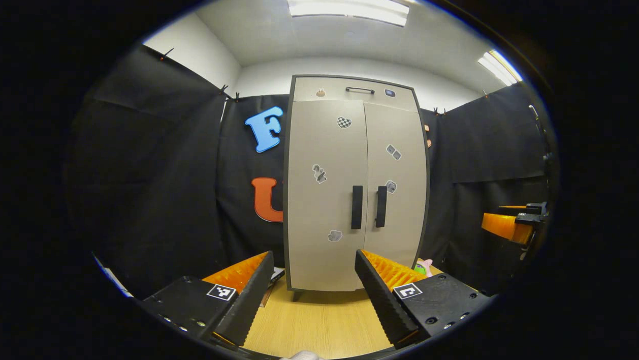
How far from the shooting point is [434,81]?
1263mm

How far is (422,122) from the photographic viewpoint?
20.59 inches

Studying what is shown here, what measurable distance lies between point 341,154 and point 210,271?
1.156 meters

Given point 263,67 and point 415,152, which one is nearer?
point 415,152

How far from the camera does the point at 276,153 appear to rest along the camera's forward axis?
1061 millimetres

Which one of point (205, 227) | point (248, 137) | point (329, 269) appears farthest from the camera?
point (248, 137)

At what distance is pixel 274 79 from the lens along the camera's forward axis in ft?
4.452

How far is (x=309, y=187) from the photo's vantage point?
48.2 centimetres

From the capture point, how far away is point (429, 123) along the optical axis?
3.418 ft

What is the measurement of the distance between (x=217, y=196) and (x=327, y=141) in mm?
928

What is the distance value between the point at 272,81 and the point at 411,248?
188.8 centimetres

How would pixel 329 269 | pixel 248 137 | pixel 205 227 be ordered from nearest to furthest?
pixel 329 269 < pixel 205 227 < pixel 248 137

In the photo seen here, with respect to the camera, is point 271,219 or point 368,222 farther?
point 271,219

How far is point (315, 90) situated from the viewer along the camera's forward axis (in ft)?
1.769

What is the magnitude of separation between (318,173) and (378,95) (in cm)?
44.5

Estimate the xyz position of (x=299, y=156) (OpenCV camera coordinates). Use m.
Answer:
(-0.060, -0.080, 0.489)

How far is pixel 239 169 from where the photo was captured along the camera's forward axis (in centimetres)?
101.5

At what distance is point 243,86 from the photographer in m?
1.343

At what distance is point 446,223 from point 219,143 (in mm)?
1868

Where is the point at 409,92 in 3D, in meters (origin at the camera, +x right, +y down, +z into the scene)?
(0.412, -0.455, 0.557)

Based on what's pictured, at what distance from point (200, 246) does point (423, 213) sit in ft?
3.945

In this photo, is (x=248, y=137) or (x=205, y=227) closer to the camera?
(x=205, y=227)

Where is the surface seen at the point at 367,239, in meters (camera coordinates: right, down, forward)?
(0.158, 0.221, 0.482)
